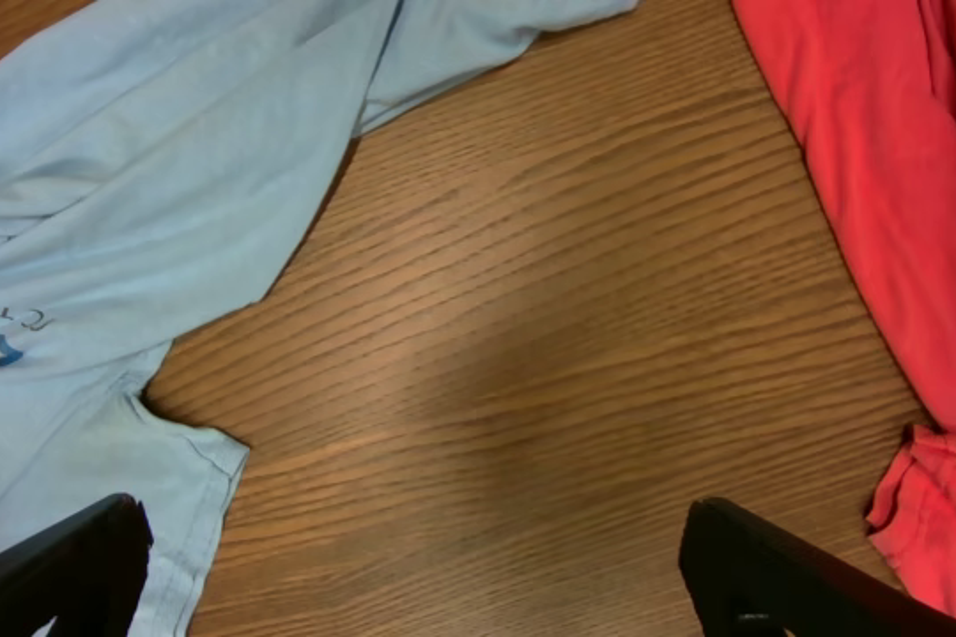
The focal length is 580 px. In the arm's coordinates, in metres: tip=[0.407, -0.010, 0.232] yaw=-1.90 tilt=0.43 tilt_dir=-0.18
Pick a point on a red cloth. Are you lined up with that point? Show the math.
Red cloth: pixel (873, 62)
Spot straight below the gripper: (444, 375)
Error right in the picture ≈ 0.228 m
Error up in the picture ≈ 0.172 m
Picture right, in the arm's axes = (cos(yaw), sin(yaw)) = (cos(-1.90), sin(-1.90)) = (-0.323, -0.946)
Picture up, in the arm's axes = (-sin(yaw), cos(yaw)) = (0.946, -0.323)
Move = error right × picture right + error up × picture up = 0.228 × (-0.323, -0.946) + 0.172 × (0.946, -0.323) = (0.089, -0.271) m
Target = tip + move = (0.407, -0.010) + (0.089, -0.271) = (0.496, -0.281) m
Distance to move = √(0.089² + (-0.271)²) = 0.285 m
Lined up (within 0.02 m)? 0.285 ≥ 0.02, so no
